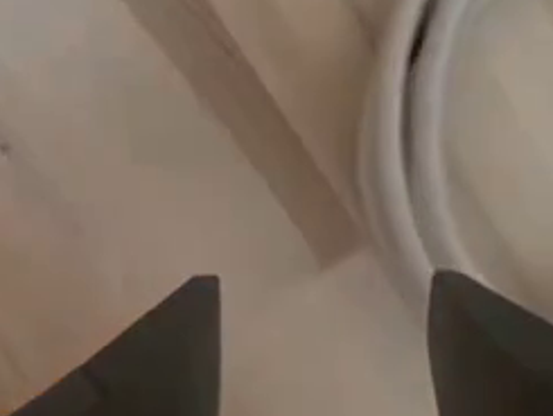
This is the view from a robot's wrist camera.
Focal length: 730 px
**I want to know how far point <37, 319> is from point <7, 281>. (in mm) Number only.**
12

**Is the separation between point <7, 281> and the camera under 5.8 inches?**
No.

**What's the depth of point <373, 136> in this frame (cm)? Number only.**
18.0

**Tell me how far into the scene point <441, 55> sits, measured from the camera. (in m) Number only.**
0.170

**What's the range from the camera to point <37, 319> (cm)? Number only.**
18.8

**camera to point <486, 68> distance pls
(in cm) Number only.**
17.7

